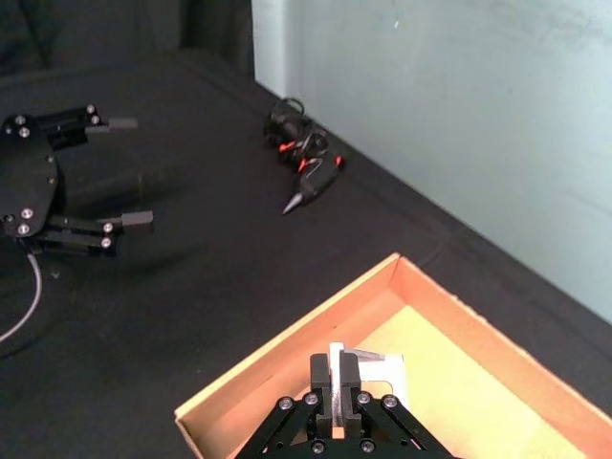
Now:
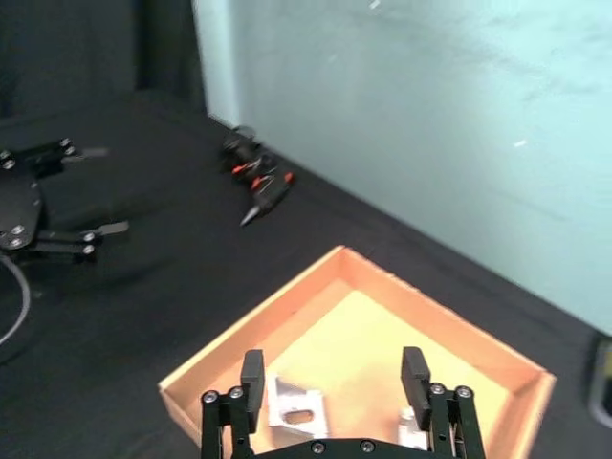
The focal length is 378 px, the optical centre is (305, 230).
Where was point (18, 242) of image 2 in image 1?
[26, 229]
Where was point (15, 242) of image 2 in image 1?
[23, 229]
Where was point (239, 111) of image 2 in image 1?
[289, 79]
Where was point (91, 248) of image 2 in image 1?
[109, 241]
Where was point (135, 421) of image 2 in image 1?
[146, 441]
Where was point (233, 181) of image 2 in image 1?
[278, 160]
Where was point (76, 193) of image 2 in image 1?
[106, 160]
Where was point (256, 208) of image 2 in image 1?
[301, 195]
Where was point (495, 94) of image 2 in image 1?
[595, 78]
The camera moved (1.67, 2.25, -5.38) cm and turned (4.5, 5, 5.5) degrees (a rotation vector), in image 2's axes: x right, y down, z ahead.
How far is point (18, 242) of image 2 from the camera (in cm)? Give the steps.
Match in image 1: (26, 229)
Lens distortion: small
With the camera's turn undone = (26, 229) rotated by (-4.5, -5, -5.5) degrees = (-28, 290)
Shift in y = 290 - 242 = 48 px
Pixels from centre = 290 - 230 = 60 px
Depth = (focal length * move down - pixels from centre * move ahead) / shift = (378 * 2.25 - 60 * (-5.38)) / 48 = (850.5 - (-322.8)) / 48 = 1173.3 / 48 = 24.4 cm
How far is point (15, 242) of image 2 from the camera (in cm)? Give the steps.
Match in image 1: (23, 229)
Lens distortion: small
With the camera's turn undone = (23, 229) rotated by (-4.5, -5, -5.5) degrees = (-31, 291)
Shift in y = 291 - 242 = 49 px
Pixels from centre = 291 - 230 = 61 px
Depth = (focal length * move down - pixels from centre * move ahead) / shift = (378 * 2.25 - 61 * (-5.38)) / 49 = (850.5 - (-328.18)) / 49 = 1178.68 / 49 = 24.1 cm
